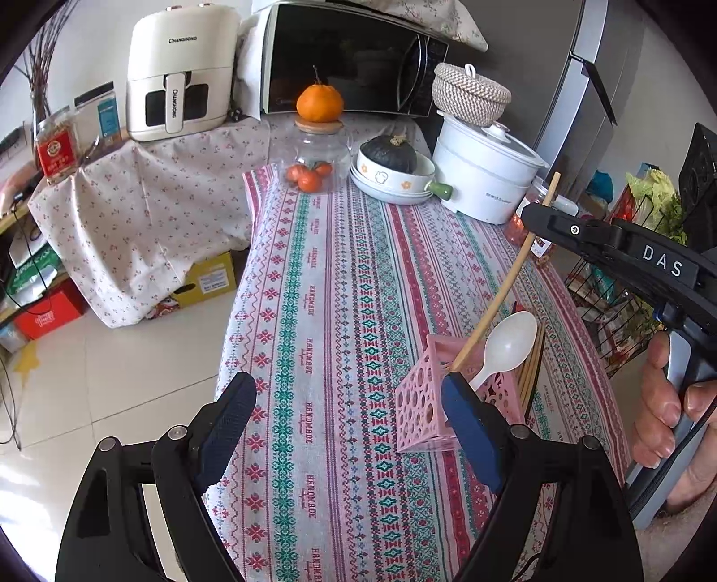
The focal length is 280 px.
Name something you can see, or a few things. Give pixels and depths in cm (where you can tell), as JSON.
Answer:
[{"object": "wooden chopstick", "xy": [502, 291]}, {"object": "white pot", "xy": [484, 179], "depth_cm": 43.8}, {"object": "bowl", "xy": [395, 179], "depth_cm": 44.1}, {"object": "white spoon", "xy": [507, 345], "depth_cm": 17.6}, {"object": "striped tablecloth", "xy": [341, 278], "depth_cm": 35.7}, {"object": "pink perforated holder", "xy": [426, 412], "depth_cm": 18.4}]

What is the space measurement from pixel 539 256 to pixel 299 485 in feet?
1.825

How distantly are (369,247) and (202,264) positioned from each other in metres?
0.411

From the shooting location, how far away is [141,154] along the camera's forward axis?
363 millimetres

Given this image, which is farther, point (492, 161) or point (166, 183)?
point (166, 183)

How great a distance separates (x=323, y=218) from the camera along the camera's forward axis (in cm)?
43.2

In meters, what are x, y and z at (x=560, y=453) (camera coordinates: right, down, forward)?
(0.066, 0.047, 0.057)

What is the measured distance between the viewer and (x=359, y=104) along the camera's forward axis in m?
0.521

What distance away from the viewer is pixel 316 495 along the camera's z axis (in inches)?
7.75

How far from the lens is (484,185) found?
17.58 inches

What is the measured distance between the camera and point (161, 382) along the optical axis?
0.509 metres

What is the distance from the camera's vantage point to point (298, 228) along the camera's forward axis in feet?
1.332

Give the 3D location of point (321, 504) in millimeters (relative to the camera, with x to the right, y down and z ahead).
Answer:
(-25, 176, 192)

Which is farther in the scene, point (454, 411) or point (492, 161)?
point (492, 161)

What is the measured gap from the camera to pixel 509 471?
2.28 inches

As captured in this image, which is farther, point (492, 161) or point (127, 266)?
point (127, 266)

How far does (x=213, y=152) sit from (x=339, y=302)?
1.437 ft

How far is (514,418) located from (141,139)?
0.706 metres
